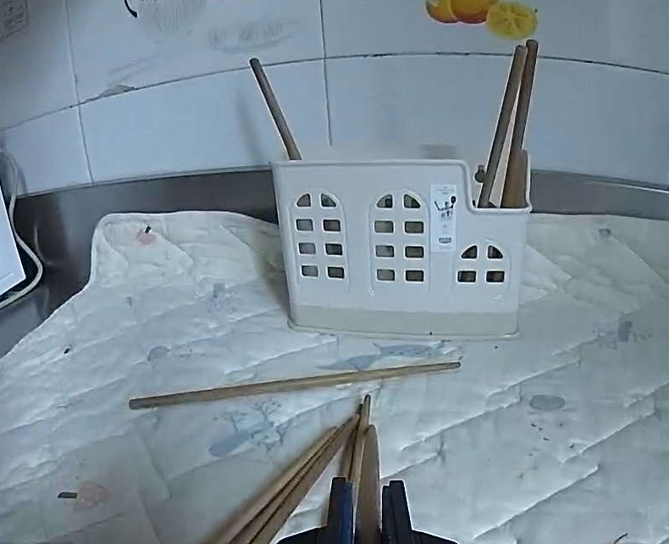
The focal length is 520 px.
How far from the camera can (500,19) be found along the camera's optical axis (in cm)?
41.4

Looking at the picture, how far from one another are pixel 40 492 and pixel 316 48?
0.440 meters

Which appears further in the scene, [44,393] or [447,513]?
[44,393]

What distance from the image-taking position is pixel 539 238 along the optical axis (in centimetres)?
44.3

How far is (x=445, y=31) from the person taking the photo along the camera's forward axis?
0.435 metres

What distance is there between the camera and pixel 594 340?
38.1 cm

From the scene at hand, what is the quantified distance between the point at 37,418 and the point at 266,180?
31.1cm

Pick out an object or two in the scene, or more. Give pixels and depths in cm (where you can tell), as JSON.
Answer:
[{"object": "quilted cloth", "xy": [659, 465], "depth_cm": 24.6}, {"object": "white utensil holder", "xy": [405, 247], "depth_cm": 38.4}, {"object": "single chopstick", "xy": [365, 525]}]

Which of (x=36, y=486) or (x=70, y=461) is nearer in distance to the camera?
(x=36, y=486)

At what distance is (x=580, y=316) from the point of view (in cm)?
42.0

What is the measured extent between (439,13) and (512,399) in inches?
13.39

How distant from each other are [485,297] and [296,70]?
288mm

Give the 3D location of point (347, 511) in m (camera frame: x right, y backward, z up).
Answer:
(0.002, -0.101, -0.050)

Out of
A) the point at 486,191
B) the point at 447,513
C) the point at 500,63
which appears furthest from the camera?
the point at 500,63

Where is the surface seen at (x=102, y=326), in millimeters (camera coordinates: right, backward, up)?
(-229, -476, -46)

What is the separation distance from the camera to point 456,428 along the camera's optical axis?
0.301 meters

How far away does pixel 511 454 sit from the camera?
0.903ft

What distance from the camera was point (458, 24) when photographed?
428 millimetres
